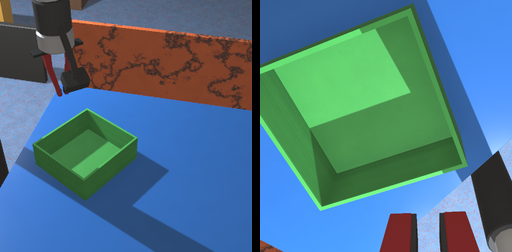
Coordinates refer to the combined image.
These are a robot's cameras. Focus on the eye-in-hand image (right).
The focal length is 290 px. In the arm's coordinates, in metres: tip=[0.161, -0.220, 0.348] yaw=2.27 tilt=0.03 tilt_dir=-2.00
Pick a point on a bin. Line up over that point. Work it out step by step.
Bin: at (360, 111)
Going straight down, the gripper lands at: (425, 56)
Error right in the image ≈ -0.101 m
Error up in the image ≈ -0.099 m
Image right, in the arm's axes = (cos(yaw), sin(yaw)) = (cos(2.27), sin(2.27)) = (-0.644, 0.765)
Image up, in the arm's axes = (-sin(yaw), cos(yaw)) = (-0.765, -0.644)
Move = error right · image right + error up · image up = -0.101 · (-0.644, 0.765) + (-0.099) · (-0.765, -0.644) = (0.141, -0.014) m
Target = tip + move = (0.161, -0.220) + (0.141, -0.014) = (0.302, -0.234) m
Length of the move = √(0.141² + (-0.014)²) = 0.142 m
Lined up before the move (within 0.02 m)? 0.142 ≥ 0.02, so no
